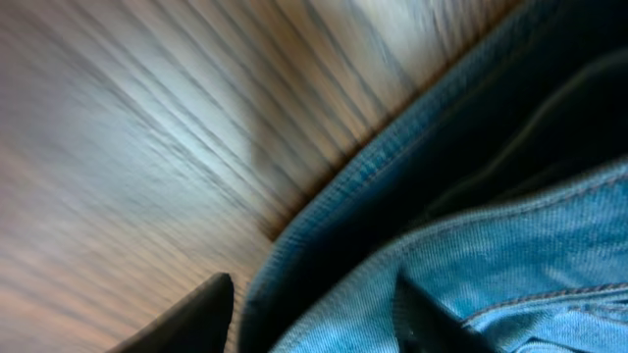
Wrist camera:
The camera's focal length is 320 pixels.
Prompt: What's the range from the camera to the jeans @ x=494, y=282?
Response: 4.3 inches.

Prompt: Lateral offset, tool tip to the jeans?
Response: Right: 2.5 inches.

